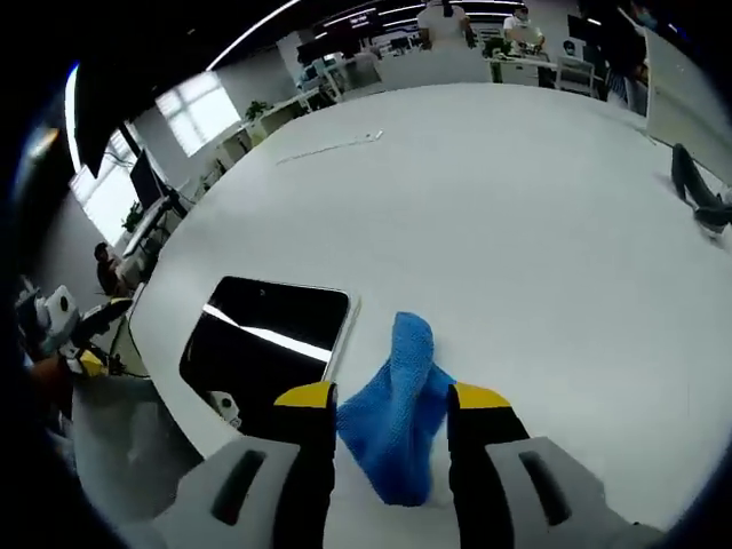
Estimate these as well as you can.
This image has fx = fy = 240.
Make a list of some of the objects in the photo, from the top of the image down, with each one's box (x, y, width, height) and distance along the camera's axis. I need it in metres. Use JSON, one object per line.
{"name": "white office desk", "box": [262, 88, 58, 29], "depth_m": 2.942}
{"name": "green potted plant", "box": [245, 101, 26, 21], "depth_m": 3.266}
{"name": "black tablet", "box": [180, 277, 172, 156], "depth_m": 0.213}

